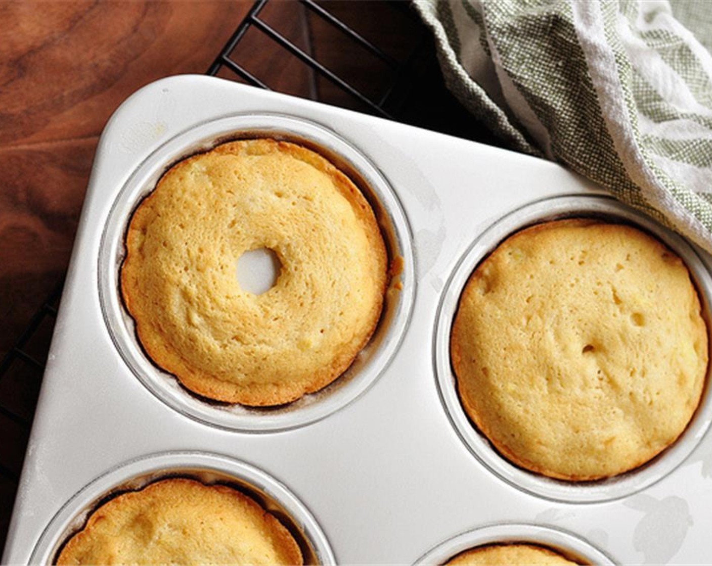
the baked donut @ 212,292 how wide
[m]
Best guess: 0.085 meters.
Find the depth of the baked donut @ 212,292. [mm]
463 millimeters, roughly.
